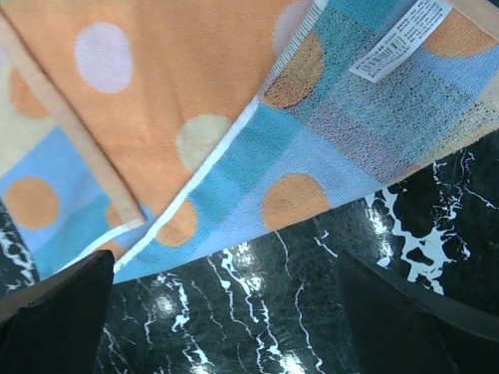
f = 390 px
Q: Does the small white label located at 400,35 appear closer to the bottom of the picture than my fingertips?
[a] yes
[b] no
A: b
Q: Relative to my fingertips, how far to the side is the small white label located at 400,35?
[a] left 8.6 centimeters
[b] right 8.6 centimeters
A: b
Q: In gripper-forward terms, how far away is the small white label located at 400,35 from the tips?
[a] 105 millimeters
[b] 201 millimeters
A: a
